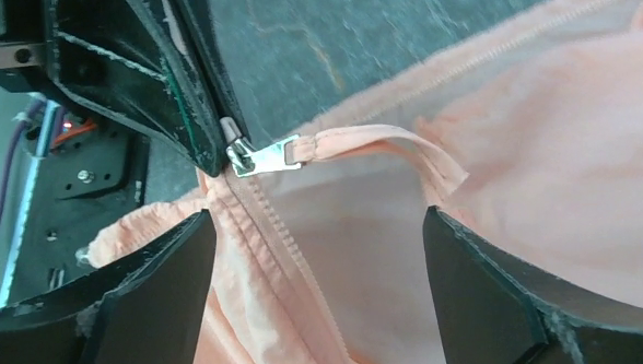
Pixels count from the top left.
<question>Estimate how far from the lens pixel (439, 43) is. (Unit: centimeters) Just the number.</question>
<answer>32.7</answer>
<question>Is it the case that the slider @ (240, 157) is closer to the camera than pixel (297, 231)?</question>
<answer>yes</answer>
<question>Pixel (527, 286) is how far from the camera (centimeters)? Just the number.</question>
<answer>8.7</answer>
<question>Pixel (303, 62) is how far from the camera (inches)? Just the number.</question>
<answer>14.3</answer>
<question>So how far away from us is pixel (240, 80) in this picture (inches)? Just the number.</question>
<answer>15.0</answer>
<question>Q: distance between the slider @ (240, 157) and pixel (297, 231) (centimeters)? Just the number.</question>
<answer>15.0</answer>
